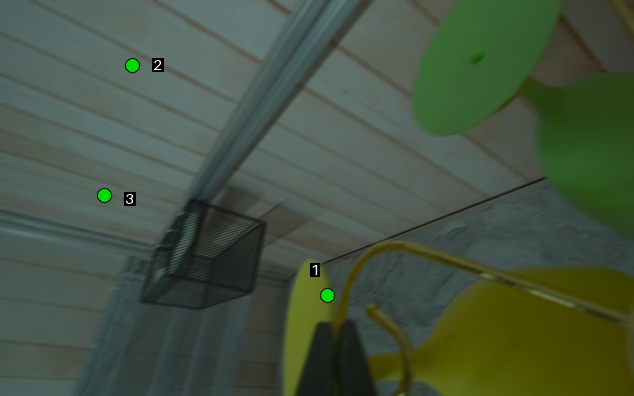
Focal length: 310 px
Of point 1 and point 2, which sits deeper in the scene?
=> point 2
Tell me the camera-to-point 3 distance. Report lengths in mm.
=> 635mm
